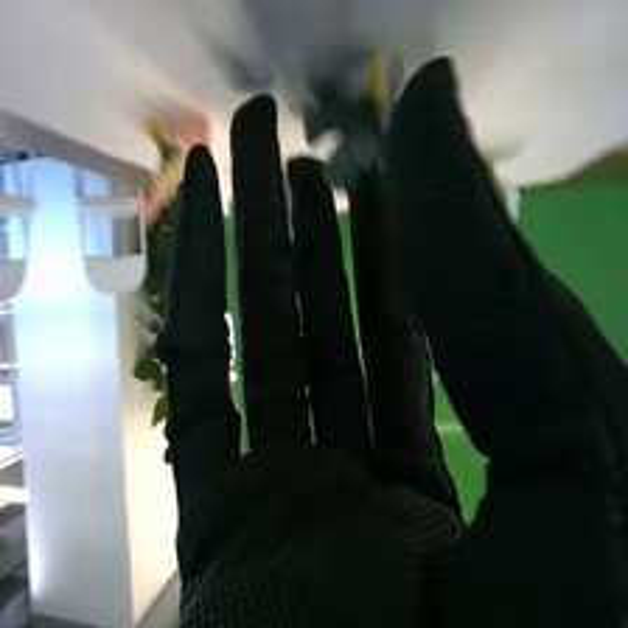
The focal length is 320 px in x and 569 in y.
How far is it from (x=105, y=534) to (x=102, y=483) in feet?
0.768

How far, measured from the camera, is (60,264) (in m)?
2.505

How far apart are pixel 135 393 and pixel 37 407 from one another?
29.81 inches

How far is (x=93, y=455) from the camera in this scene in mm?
2532

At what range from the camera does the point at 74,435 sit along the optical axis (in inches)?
100.12

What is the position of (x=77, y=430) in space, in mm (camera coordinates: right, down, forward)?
(-1942, 540, 2540)

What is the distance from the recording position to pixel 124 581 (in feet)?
8.320

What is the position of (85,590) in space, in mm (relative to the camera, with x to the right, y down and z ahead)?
(-1898, 1285, 2573)

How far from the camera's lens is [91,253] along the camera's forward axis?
2450mm

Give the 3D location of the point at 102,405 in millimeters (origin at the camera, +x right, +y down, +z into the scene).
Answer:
(-1717, 420, 2513)

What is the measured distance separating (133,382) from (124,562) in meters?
0.809

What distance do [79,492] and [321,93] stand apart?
3.223 meters

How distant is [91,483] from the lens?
8.338ft

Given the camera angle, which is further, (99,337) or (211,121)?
(99,337)

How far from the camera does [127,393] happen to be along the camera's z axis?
257.8cm

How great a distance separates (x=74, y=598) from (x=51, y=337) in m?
1.220

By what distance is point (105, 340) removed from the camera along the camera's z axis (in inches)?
98.22

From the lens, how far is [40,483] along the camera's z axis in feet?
8.496

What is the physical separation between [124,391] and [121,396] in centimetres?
4.2
